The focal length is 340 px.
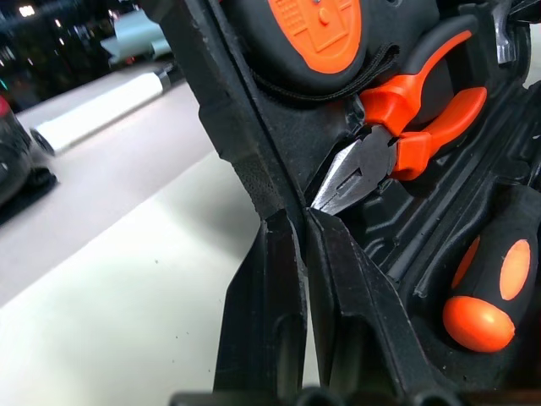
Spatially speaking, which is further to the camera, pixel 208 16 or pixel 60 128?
pixel 60 128

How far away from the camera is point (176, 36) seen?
84mm

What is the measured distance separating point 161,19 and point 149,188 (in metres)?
0.173

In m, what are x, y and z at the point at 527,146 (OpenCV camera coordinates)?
(0.127, -0.028, 0.163)

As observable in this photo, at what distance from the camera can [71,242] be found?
209 millimetres

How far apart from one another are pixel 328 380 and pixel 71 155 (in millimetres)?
327

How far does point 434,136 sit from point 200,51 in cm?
10.8

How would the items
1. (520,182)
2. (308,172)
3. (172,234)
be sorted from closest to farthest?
(308,172), (520,182), (172,234)

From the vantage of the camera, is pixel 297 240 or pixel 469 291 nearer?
pixel 297 240

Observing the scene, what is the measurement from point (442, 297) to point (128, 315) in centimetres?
13.5

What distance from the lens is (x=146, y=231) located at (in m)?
0.204

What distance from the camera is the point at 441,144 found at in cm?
14.4

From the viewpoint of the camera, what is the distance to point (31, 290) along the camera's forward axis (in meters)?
0.181

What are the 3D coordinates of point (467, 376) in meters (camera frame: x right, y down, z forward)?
(0.063, 0.056, 0.105)

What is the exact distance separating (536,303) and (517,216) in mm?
33

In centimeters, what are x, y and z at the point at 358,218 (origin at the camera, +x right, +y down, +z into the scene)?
(3.2, 0.6, 12.0)

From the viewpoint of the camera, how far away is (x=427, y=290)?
117mm

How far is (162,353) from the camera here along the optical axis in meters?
0.138

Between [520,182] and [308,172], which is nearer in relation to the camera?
[308,172]

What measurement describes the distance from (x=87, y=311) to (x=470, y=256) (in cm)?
17.2

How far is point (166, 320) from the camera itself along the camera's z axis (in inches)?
5.93

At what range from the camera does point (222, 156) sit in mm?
101

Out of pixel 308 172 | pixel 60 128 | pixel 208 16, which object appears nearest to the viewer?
pixel 208 16
